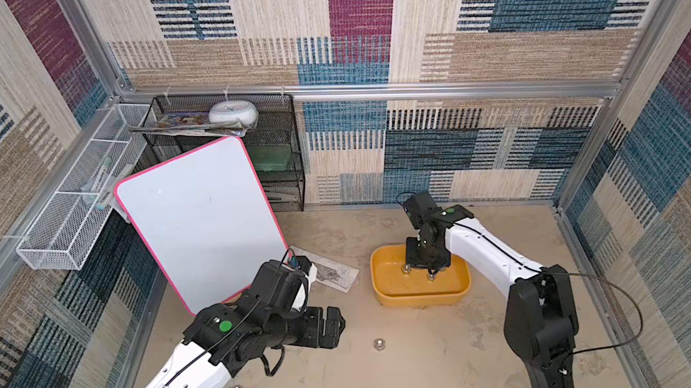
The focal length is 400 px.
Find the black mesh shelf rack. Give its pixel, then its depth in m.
(175, 130), 0.807 m
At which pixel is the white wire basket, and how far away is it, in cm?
(59, 236), 71.4 cm
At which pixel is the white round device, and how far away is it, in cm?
(222, 111), 91.5 cm
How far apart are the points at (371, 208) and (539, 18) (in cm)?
63.1
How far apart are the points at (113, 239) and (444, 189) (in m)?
0.906
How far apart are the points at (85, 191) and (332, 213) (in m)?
0.639
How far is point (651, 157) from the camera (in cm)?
89.2
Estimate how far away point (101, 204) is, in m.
0.755
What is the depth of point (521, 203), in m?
1.262
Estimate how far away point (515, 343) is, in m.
0.611
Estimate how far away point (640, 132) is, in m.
0.923
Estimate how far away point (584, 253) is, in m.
1.163
